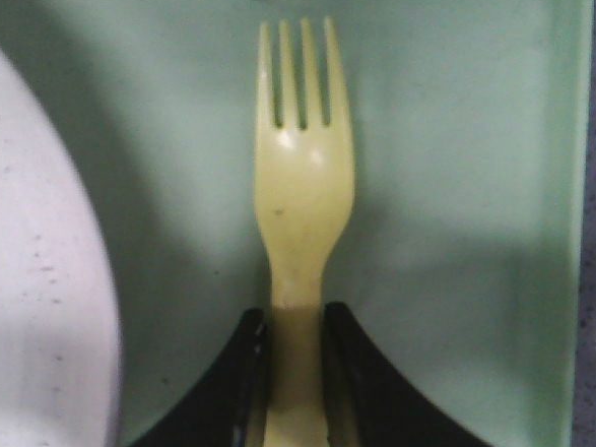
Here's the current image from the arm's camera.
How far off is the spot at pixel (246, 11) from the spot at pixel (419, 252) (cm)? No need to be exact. 8cm
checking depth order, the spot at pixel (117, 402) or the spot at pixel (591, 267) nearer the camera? The spot at pixel (117, 402)
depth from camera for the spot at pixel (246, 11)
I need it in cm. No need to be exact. 12cm
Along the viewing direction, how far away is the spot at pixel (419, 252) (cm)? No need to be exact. 14cm
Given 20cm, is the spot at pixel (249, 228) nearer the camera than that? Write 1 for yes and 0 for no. 1
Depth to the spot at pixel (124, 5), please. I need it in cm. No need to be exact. 12cm
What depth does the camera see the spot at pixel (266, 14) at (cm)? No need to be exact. 12cm
